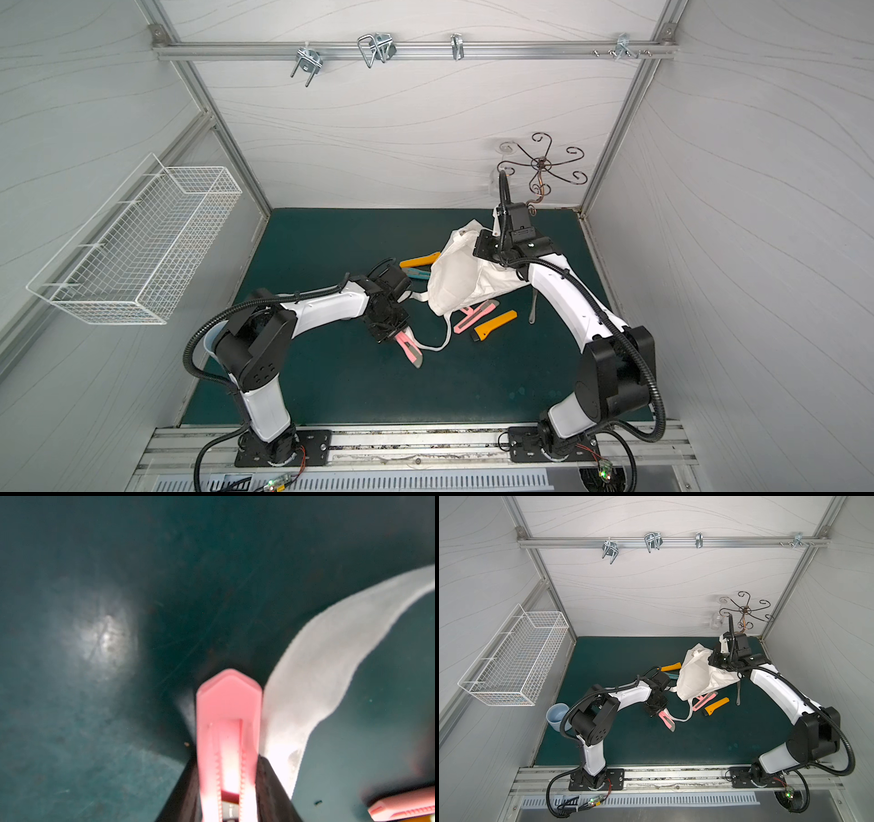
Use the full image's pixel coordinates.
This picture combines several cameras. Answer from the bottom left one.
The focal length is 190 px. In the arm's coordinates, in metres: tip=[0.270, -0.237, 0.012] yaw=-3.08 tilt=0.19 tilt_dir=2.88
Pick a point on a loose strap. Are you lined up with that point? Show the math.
Loose strap: at (325, 661)
Where the gripper would land: (228, 769)
Gap right in the picture ≈ 0.041 m
Gap up in the picture ≈ 0.053 m
Picture right, in the arm's axes = (cos(yaw), sin(yaw)) = (cos(-3.08), sin(-3.08)) = (-0.998, -0.062)
Picture up, in the arm's axes = (-sin(yaw), cos(yaw)) = (0.062, -0.998)
Move = gap right × picture right + gap up × picture up = 0.041 × (-0.998, -0.062) + 0.053 × (0.062, -0.998) = (-0.038, -0.055) m
Target = tip + move = (0.270, -0.237) + (-0.038, -0.055) = (0.232, -0.292) m
Length of the move = √((-0.038)² + (-0.055)²) = 0.067 m
Lined up (within 0.02 m)? 0.067 ≥ 0.02, so no
